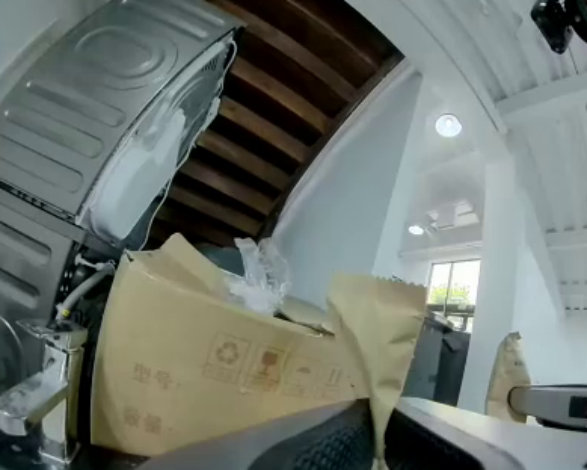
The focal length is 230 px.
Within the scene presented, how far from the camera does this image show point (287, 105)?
1.552 m

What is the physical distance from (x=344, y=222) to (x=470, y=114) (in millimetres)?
1171

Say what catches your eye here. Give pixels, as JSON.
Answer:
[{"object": "paper strip", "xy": [378, 346]}]

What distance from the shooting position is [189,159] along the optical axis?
189.1cm

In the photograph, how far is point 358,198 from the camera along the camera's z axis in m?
1.087

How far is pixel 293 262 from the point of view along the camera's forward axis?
4.930 ft

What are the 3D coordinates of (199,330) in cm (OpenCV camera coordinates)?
(-13.5, 12.3, 30.6)

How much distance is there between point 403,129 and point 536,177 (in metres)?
1.680

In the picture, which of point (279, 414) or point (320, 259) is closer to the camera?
point (279, 414)

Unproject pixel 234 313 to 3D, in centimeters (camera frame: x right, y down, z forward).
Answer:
(-8.7, 10.7, 32.1)

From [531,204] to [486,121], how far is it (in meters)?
1.120

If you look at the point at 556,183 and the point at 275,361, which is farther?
the point at 556,183

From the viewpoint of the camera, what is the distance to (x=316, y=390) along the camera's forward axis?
33.2 cm

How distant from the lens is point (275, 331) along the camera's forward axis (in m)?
0.331

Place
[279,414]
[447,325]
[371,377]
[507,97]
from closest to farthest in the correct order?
[371,377]
[279,414]
[447,325]
[507,97]

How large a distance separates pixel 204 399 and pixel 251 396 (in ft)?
0.229

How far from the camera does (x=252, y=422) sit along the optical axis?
0.296m

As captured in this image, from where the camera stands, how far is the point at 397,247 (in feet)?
2.607
